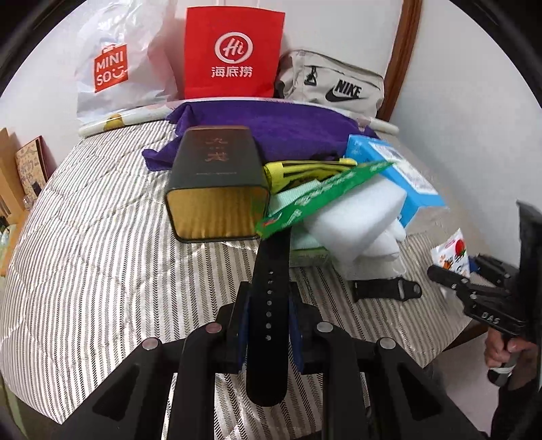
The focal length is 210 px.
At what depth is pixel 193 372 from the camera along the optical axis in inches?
2.04

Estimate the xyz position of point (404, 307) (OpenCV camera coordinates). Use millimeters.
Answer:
(139, 74, 168)

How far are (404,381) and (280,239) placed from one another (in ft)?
0.368

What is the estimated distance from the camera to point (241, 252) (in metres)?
0.184

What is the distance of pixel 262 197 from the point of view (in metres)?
0.159

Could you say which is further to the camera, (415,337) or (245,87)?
(245,87)

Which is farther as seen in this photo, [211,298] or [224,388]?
[211,298]

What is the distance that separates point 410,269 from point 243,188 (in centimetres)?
20.6

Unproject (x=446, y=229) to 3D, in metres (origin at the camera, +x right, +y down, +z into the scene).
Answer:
(0.316, -0.009, 0.267)

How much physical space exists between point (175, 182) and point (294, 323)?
0.404ft

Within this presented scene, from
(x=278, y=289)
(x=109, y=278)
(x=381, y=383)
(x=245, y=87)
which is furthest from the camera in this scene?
(x=245, y=87)

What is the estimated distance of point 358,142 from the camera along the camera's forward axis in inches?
10.10

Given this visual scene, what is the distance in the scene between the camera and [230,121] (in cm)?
35.6

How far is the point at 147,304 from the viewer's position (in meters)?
0.139

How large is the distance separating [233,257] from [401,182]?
20.7 cm

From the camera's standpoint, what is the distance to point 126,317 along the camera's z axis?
0.417 ft

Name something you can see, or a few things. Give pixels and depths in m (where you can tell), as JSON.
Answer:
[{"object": "grey Nike pouch", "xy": [332, 85], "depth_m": 0.422}, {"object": "dark tin", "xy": [216, 190], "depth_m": 0.144}, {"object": "black perforated watch strap", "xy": [269, 304], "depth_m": 0.103}, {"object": "blue box", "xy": [396, 169], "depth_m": 0.220}, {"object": "green package", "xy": [318, 196], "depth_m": 0.140}, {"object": "red paper bag", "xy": [233, 54]}]

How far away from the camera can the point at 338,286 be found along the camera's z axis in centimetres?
17.6
